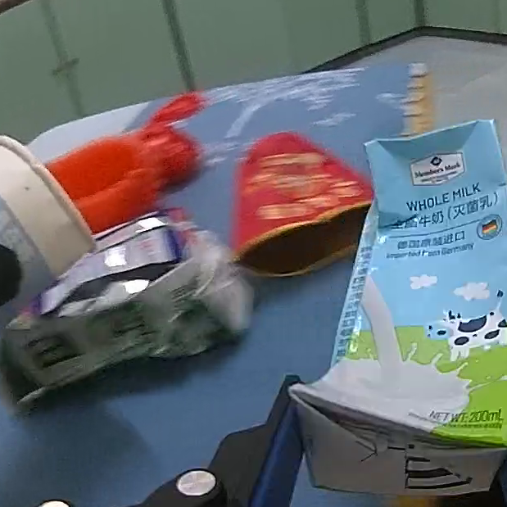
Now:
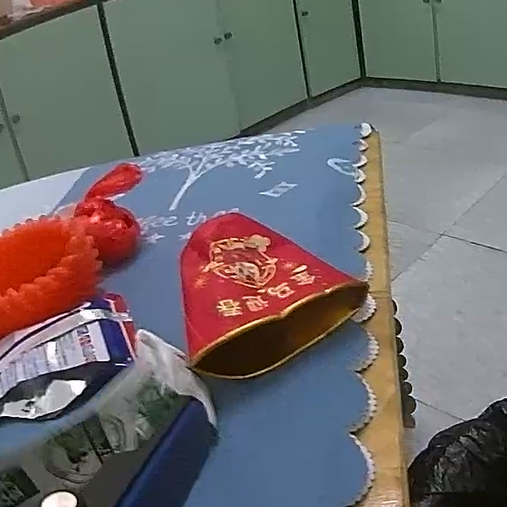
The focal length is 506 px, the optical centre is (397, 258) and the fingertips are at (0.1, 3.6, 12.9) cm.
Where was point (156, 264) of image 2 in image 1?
[214, 182]
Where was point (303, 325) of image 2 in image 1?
[340, 234]
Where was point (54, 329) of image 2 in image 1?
[120, 235]
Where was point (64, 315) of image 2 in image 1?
[129, 223]
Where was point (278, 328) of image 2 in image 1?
[314, 232]
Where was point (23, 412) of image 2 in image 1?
[83, 309]
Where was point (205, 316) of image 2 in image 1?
[249, 218]
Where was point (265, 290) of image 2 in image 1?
[307, 199]
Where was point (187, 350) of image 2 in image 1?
[231, 248]
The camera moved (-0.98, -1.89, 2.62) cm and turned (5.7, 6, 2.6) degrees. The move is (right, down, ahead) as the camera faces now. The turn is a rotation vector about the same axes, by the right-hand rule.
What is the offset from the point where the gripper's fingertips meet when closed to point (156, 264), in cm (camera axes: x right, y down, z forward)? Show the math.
Match in image 1: (214, 182)
Lens distortion: too large to triangulate
Estimated depth ≈ 32.7 cm
Right of the camera ≈ -17.0 cm
Down from the camera ≈ 0.5 cm
From the fingertips = (right, down, depth) - fingertips = (-17.0, 0.5, 32.7) - (0.1, 3.6, 12.9) = (-17.1, -3.1, 19.8) cm
If I closed now, would that point be between the fingertips? no
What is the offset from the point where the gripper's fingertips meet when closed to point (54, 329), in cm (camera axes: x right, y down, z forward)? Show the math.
Match in image 1: (120, 235)
Lens distortion: too large to triangulate
Estimated depth ≈ 23.2 cm
Right of the camera ≈ -19.2 cm
Down from the camera ≈ 4.0 cm
From the fingertips = (right, down, depth) - fingertips = (-19.2, 4.0, 23.2) - (0.1, 3.6, 12.9) = (-19.3, 0.4, 10.3) cm
If I closed now, would that point be between the fingertips? no
